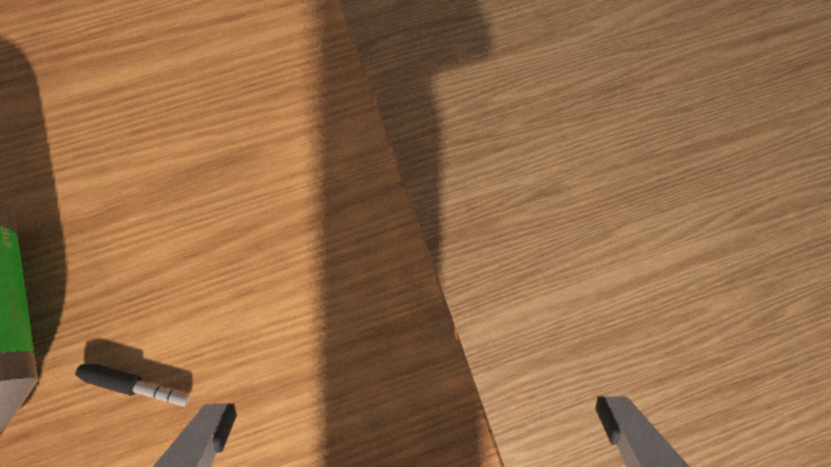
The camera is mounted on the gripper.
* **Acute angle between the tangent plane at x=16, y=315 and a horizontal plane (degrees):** 85
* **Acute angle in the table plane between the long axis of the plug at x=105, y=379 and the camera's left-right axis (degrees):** 15
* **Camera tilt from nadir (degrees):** 13
